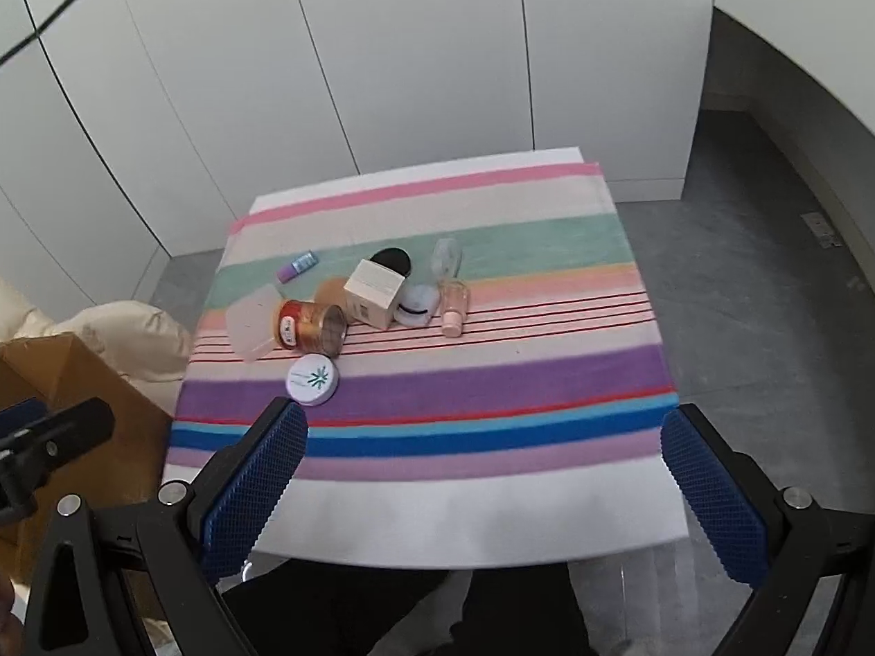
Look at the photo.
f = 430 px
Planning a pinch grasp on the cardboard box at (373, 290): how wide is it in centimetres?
5.8
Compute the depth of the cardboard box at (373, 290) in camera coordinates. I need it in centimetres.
42.2
